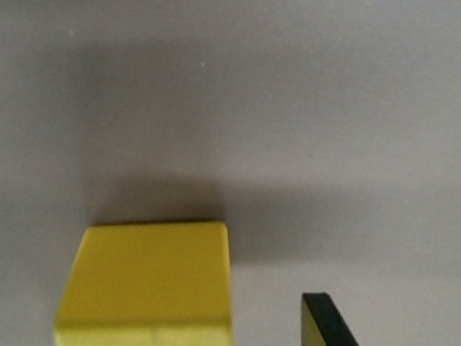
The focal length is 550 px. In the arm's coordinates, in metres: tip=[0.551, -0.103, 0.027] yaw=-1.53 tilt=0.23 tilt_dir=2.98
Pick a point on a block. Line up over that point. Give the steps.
Block: at (148, 343)
Spot straight below the gripper: (141, 304)
Gap right in the image ≈ 0.004 m
Gap up in the image ≈ 0.005 m (measured in the arm's xy plane; from this camera angle, the point appears below the landing spot)
Image right, in the arm's axes = (cos(yaw), sin(yaw)) = (cos(-1.53), sin(-1.53)) = (0.041, -0.999)
Image up, in the arm's axes = (-sin(yaw), cos(yaw)) = (0.999, 0.041)
Move = gap right × image right + gap up × image up = 0.004 × (0.041, -0.999) + 0.005 × (0.999, 0.041) = (0.005, -0.004) m
Goal = tip + move = (0.551, -0.103) + (0.005, -0.004) = (0.556, -0.107) m
Distance to move = √(0.005² + (-0.004)²) = 0.006 m
Lined up before moving (within 0.02 m)? 0.006 < 0.02, so yes
